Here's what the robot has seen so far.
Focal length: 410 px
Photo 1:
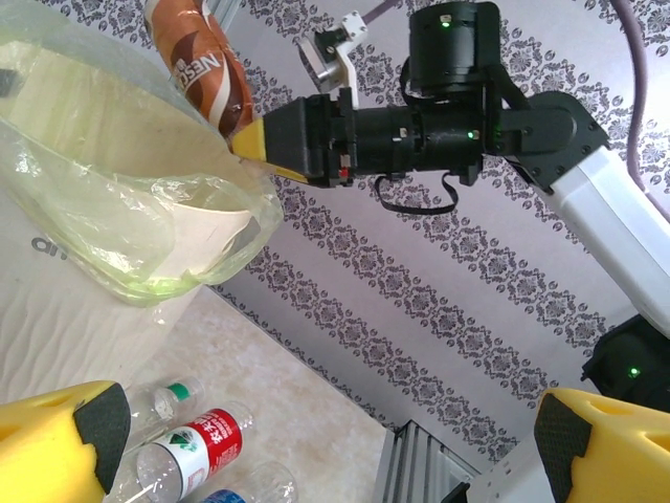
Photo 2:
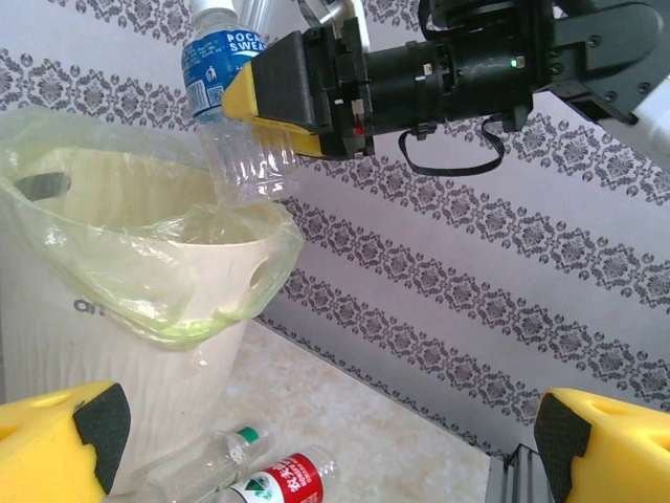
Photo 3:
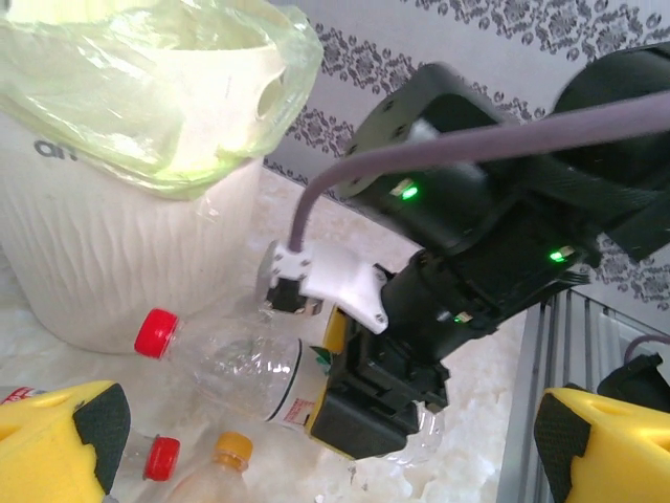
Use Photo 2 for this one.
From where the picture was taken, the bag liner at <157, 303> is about 317 millimeters away.
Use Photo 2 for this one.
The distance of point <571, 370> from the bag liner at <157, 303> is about 622 millimeters.
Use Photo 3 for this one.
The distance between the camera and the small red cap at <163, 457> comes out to 306 millimeters.
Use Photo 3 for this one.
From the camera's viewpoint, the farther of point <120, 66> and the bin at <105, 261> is the bin at <105, 261>.
